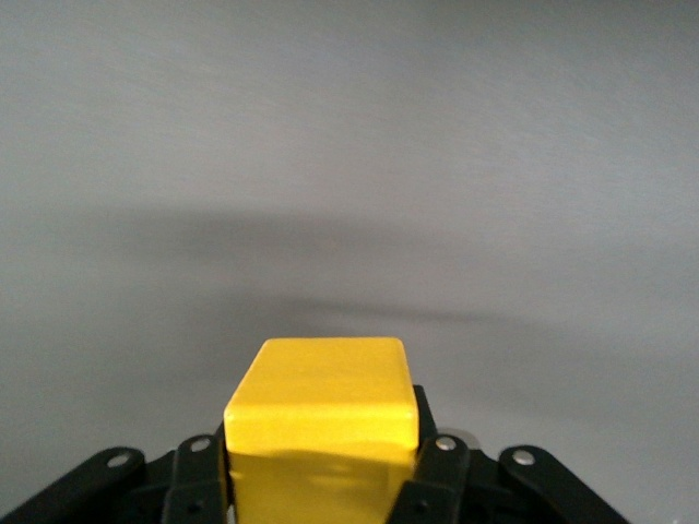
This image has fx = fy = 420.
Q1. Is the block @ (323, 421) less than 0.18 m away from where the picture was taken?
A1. Yes

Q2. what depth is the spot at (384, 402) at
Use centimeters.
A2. Around 10.7 cm

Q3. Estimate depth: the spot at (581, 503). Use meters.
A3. Around 0.090 m

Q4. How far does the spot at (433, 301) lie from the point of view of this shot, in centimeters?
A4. Around 25.6 cm

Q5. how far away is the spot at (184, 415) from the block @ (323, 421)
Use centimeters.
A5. Around 22.7 cm

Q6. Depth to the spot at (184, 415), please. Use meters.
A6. Around 0.292 m

